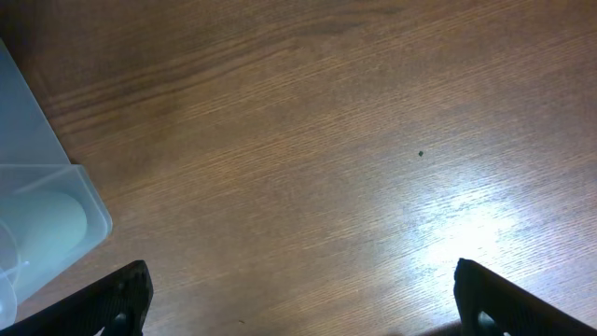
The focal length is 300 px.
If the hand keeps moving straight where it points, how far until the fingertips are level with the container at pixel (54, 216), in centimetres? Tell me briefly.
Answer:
Approx. 15.3 cm.
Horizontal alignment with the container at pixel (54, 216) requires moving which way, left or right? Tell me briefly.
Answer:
Easy: left.
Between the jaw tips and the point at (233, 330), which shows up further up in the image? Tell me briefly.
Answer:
The jaw tips are further up in the image.
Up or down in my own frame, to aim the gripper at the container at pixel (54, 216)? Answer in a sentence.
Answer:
It's down.
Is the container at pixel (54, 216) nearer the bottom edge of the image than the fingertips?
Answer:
No.
